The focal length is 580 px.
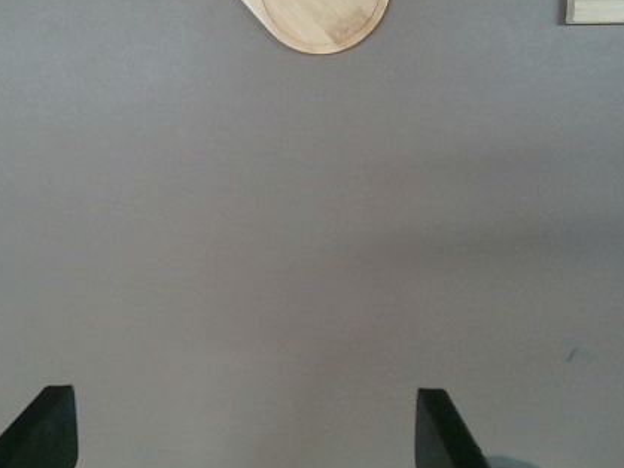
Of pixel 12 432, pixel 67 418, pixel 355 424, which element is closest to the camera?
pixel 12 432

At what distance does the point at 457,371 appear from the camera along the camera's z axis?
667mm

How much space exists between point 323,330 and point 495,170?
0.252 metres

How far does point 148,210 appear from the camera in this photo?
24.02 inches

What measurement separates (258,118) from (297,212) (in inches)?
4.22

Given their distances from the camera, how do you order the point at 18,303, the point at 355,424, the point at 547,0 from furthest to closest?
the point at 355,424 → the point at 18,303 → the point at 547,0

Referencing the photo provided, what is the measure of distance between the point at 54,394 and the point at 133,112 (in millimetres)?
482

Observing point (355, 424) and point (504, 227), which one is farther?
point (355, 424)

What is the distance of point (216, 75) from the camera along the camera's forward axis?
1.907ft

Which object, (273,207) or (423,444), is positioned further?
(273,207)

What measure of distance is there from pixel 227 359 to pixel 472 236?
0.994 feet

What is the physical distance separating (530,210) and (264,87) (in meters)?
0.312

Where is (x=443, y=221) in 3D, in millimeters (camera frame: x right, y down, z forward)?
(140, -14, 626)

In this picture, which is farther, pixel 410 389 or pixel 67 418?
pixel 410 389

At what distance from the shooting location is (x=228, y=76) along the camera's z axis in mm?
582

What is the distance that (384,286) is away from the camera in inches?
25.21

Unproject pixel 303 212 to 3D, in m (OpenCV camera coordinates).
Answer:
(-0.010, -0.024, 0.618)

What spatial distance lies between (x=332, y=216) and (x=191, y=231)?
0.501ft

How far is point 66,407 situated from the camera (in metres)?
0.145

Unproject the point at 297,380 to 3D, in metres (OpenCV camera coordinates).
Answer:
(-0.018, 0.165, 0.662)

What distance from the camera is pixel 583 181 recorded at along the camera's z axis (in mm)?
623

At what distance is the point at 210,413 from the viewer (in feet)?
2.188

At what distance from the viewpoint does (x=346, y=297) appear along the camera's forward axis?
0.641 m
